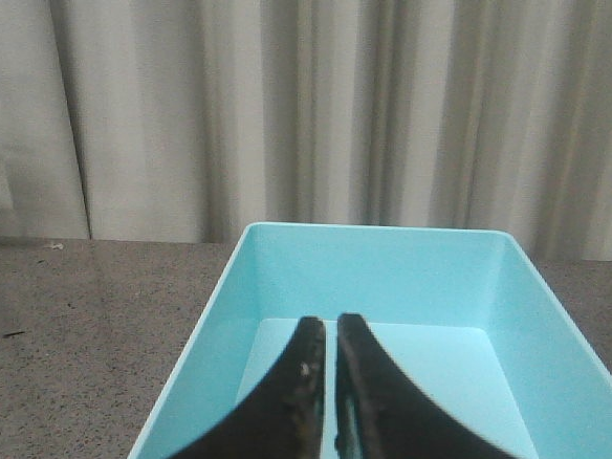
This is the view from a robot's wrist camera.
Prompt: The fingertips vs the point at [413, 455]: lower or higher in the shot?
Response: Higher

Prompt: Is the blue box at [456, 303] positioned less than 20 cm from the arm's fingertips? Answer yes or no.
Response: No

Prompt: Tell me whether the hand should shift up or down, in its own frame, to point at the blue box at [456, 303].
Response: Down

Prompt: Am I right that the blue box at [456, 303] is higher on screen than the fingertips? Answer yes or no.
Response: Yes

